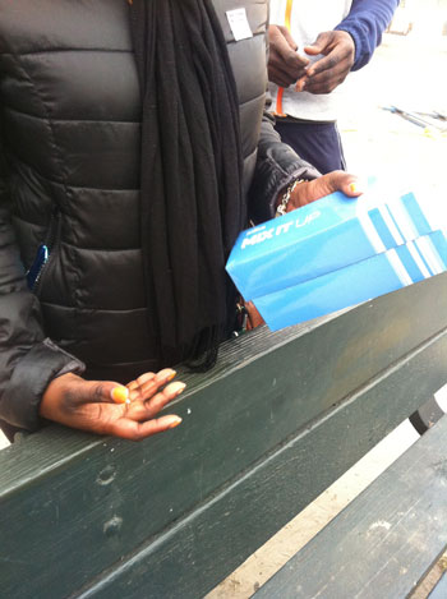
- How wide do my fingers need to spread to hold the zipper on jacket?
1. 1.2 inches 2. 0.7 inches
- 2.
